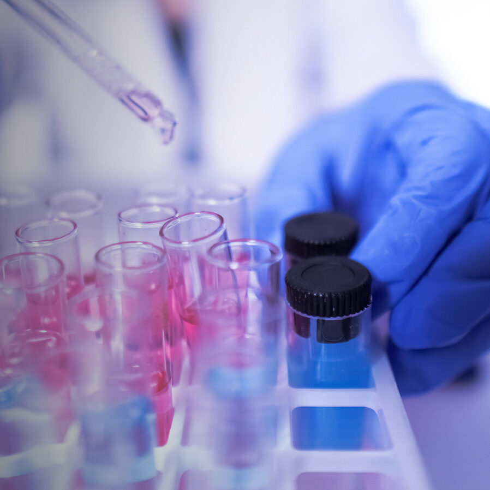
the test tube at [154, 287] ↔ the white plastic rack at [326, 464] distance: 1.9 in
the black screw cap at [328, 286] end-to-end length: 0.7 in
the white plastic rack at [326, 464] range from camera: 6.1 in
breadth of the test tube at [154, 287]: 0.6 in
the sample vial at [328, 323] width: 0.7 in
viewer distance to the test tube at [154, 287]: 6.3 in
